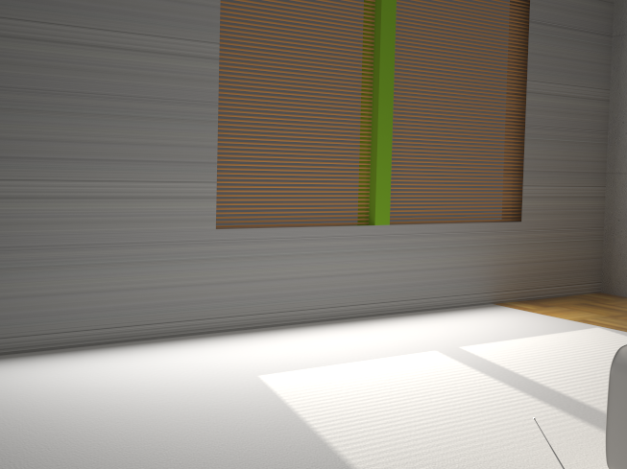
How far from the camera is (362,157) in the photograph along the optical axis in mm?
6218

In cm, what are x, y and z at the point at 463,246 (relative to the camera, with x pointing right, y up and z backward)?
(118, -10, -661)

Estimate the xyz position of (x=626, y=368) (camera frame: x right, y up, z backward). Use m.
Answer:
(1.02, -0.44, -2.74)

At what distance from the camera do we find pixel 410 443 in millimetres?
3380

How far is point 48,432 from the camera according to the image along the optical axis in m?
3.47

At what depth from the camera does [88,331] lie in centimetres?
503

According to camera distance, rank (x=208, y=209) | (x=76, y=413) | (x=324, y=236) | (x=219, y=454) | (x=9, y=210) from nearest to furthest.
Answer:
(x=219, y=454), (x=76, y=413), (x=9, y=210), (x=208, y=209), (x=324, y=236)

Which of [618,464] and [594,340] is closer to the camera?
[618,464]

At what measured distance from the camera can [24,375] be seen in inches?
171

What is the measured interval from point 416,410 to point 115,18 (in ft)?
9.29

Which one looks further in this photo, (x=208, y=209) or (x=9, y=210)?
(x=208, y=209)

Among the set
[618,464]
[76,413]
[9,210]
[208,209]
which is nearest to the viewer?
[618,464]

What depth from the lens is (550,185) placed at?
280 inches

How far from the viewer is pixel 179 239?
5.28 metres

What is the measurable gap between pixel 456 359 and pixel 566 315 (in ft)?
6.21

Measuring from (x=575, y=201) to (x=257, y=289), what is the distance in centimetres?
321

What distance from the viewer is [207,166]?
5349 mm

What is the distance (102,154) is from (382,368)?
202 centimetres

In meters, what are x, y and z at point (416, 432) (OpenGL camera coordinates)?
(0.43, -0.82, -3.53)

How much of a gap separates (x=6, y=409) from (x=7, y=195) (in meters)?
1.39

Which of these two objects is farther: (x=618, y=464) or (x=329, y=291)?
(x=329, y=291)

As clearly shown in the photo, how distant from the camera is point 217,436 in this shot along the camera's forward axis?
3.44 meters

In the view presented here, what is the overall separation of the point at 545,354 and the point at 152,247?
245 cm
